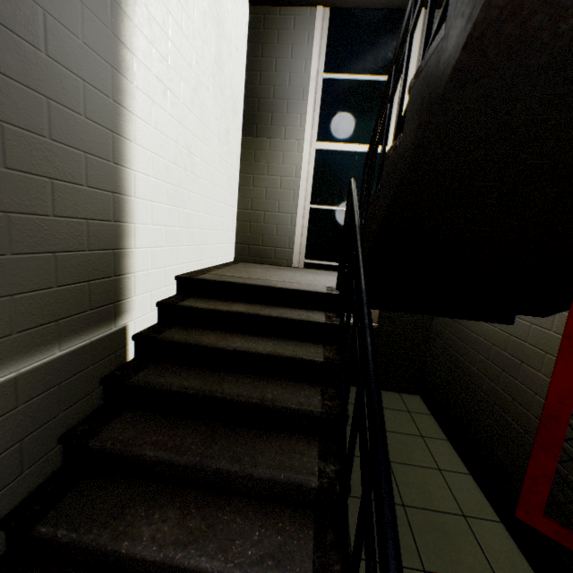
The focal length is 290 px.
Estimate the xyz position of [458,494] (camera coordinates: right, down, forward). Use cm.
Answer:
(159, 192, 264)

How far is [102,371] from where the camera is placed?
1.76 m

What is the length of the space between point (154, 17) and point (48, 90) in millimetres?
1138

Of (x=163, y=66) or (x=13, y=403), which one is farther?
(x=163, y=66)

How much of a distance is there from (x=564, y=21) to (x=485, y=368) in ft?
9.73

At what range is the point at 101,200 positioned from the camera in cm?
161

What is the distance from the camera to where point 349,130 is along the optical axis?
4.04 meters

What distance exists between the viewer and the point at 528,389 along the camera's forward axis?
2270 millimetres

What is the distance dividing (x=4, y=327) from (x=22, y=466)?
2.22 feet

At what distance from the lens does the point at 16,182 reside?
3.77 ft

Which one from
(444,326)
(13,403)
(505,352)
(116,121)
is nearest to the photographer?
(13,403)

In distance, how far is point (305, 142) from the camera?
3938 millimetres

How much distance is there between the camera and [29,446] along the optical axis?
133 centimetres

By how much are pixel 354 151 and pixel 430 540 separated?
4304 millimetres

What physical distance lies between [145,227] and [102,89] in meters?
0.81

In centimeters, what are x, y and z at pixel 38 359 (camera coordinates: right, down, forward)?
(-115, 34, 133)

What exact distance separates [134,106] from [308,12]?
332 cm

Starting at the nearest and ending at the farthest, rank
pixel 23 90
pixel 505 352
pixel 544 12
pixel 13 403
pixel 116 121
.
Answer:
pixel 544 12 → pixel 23 90 → pixel 13 403 → pixel 116 121 → pixel 505 352

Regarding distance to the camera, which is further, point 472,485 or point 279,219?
point 279,219

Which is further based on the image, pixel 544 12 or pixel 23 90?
pixel 23 90

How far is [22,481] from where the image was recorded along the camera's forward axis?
51.9 inches

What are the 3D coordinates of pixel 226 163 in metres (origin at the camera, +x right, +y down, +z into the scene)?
(-0.75, -1.52, 3.54)

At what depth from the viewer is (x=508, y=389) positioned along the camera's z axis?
8.18 feet
